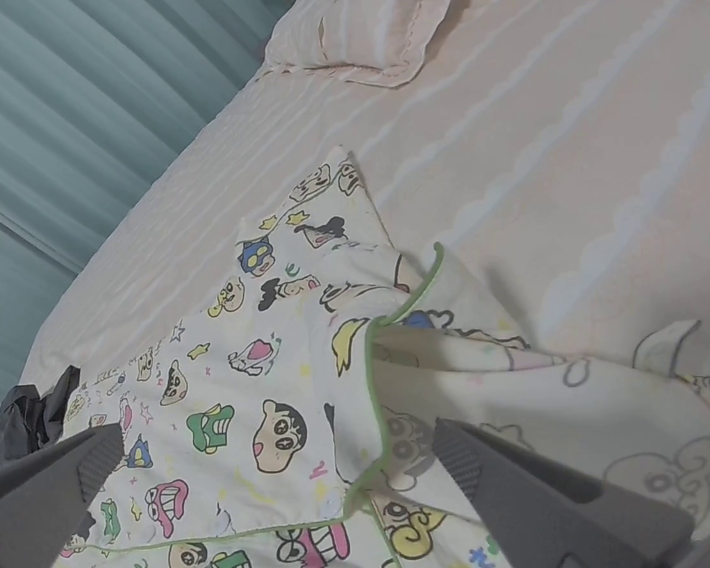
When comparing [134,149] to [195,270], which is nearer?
[195,270]

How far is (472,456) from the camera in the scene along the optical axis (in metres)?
0.08

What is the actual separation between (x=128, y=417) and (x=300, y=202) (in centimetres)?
30.2

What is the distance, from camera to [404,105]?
1.066 ft

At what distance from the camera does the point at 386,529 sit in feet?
0.44

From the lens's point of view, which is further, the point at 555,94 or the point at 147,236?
the point at 147,236

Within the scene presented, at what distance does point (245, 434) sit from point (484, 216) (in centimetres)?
20.9

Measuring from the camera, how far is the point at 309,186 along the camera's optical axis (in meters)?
0.32

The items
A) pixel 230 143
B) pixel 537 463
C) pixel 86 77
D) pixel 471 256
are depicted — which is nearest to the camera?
pixel 537 463

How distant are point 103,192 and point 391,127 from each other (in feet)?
4.84

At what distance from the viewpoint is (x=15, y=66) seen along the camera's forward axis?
71.0cm

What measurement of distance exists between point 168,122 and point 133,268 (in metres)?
0.95

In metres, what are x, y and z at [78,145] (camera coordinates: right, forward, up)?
(-1.163, 1.027, 0.606)

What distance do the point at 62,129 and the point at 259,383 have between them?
60.88 inches

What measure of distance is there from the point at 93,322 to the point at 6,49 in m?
1.31

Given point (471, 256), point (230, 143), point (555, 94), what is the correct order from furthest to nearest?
point (230, 143)
point (555, 94)
point (471, 256)

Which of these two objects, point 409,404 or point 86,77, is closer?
point 409,404

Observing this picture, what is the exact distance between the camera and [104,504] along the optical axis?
237 mm

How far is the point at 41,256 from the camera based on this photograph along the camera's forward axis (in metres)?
1.17

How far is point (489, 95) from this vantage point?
10.36 inches

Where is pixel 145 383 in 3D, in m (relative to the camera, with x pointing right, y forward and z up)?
(-0.227, 0.312, -0.115)

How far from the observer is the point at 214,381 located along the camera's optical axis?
0.25m

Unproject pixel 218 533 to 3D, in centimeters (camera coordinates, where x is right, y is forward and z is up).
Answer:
(-7.5, 16.7, -15.8)
